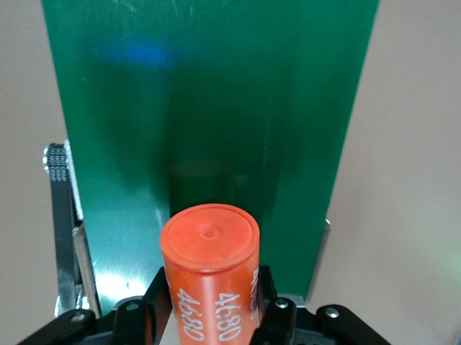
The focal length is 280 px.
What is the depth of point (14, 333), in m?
0.271
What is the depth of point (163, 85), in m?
0.134
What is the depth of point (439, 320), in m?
0.384
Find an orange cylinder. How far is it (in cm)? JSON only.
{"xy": [210, 240], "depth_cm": 12.0}
